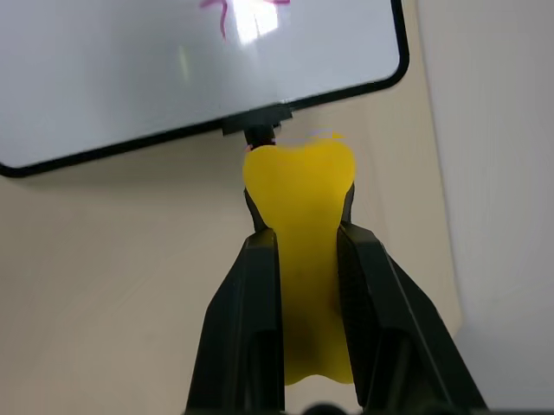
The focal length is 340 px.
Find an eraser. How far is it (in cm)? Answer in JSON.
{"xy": [299, 224], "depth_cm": 9.6}
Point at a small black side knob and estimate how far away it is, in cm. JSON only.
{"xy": [259, 133], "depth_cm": 13.6}
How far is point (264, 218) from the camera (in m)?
0.10
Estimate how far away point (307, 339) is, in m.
0.09
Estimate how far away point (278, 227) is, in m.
0.10
